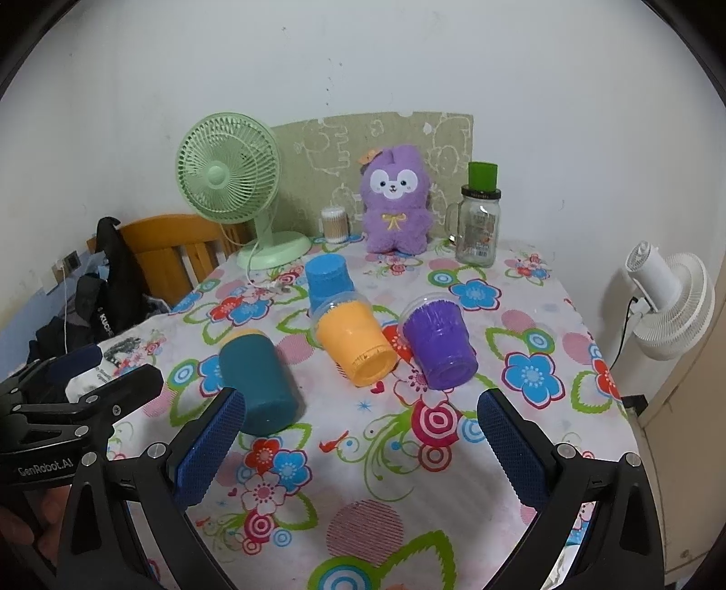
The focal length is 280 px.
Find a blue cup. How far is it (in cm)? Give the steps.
Location: (326, 273)
Edge pixels: (307, 287), (348, 273)
Span in the image = √((348 - 307)² + (287 - 273)²) = 43 px
True span ≈ 5.4 cm
Distance from the camera = focal length · true span / span in the image = 280 · 5.4 / 43 = 35.2 cm
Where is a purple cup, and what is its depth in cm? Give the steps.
Location: (432, 326)
Edge pixels: (414, 355), (465, 326)
Span in the image = √((465 - 414)² + (355 - 326)²) = 59 px
True span ≈ 6.0 cm
Distance from the camera = focal length · true span / span in the image = 280 · 6.0 / 59 = 28.5 cm
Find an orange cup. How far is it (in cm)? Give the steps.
Location: (346, 328)
Edge pixels: (330, 298), (375, 381)
Span in the image = √((375 - 330)² + (381 - 298)²) = 94 px
True span ≈ 9.9 cm
Distance from the camera = focal length · true span / span in the image = 280 · 9.9 / 94 = 29.5 cm
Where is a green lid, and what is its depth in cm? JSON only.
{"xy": [482, 173], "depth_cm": 39.0}
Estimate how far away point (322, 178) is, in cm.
58.4
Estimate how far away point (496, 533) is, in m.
0.145
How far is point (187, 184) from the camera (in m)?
0.419
